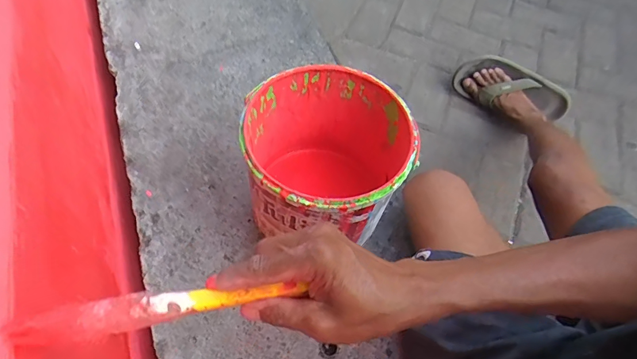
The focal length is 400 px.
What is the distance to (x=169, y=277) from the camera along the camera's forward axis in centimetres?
50.9

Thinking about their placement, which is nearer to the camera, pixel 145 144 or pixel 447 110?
pixel 145 144

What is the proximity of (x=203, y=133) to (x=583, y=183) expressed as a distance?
0.578 meters

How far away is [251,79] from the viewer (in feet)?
2.338

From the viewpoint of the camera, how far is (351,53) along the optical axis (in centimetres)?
116.4

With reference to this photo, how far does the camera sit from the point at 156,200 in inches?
22.32

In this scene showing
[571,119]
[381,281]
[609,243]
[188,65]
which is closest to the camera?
[381,281]

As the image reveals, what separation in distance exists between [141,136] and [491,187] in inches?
30.10

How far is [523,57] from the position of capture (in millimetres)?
1280

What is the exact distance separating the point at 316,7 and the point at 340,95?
31.22 inches

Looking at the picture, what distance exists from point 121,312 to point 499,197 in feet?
2.883

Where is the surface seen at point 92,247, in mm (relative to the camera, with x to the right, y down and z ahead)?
(-249, 75, 427)

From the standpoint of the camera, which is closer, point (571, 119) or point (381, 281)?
point (381, 281)

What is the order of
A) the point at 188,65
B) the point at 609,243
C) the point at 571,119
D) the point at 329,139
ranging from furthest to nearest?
the point at 571,119
the point at 188,65
the point at 329,139
the point at 609,243

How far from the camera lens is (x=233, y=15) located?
803 mm

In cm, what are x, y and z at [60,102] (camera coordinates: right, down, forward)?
(-30.2, -9.0, 45.6)

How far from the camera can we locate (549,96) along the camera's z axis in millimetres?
1000

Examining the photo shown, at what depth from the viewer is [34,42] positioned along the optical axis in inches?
16.78

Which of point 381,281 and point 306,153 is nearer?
point 381,281

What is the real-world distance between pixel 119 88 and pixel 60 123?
0.261 meters

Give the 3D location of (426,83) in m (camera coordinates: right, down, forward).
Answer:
(0.298, -0.265, 1.109)

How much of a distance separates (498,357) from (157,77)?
2.147 feet

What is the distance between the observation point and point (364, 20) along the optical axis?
124.2 cm
